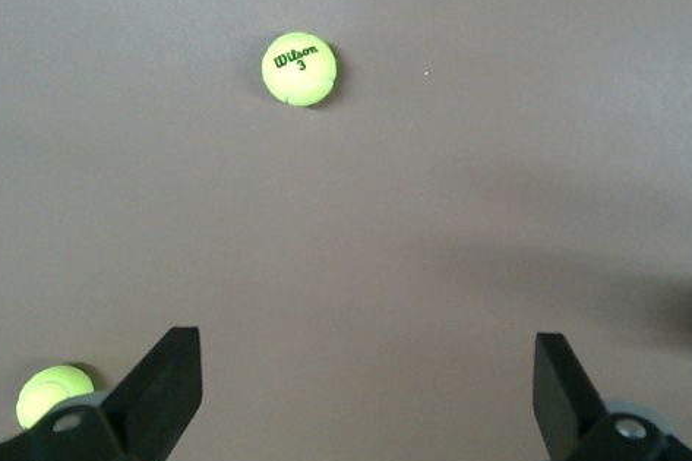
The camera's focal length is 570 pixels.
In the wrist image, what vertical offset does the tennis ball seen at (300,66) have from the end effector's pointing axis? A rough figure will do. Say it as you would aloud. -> up: eleven centimetres
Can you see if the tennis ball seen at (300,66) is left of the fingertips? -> yes
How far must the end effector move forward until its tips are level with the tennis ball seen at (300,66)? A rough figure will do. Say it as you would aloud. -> thirty-six centimetres
